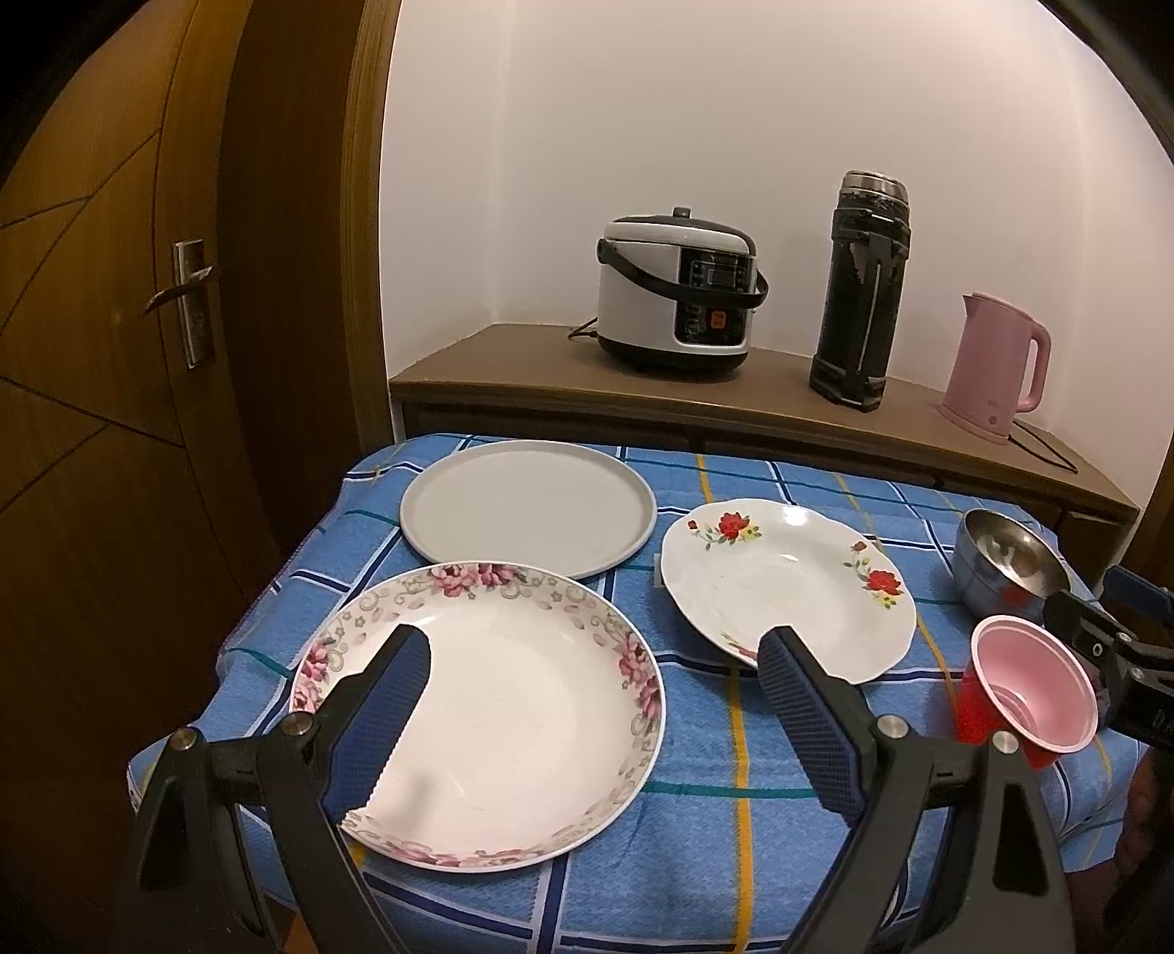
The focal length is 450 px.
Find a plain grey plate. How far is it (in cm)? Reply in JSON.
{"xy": [529, 507], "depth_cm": 35.6}
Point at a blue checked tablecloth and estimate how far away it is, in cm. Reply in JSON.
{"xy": [705, 830], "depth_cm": 15.2}
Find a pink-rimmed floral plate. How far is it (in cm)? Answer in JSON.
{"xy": [514, 705], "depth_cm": 20.3}
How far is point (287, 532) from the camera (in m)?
0.55
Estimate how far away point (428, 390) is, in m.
0.50
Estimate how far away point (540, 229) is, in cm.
72.5
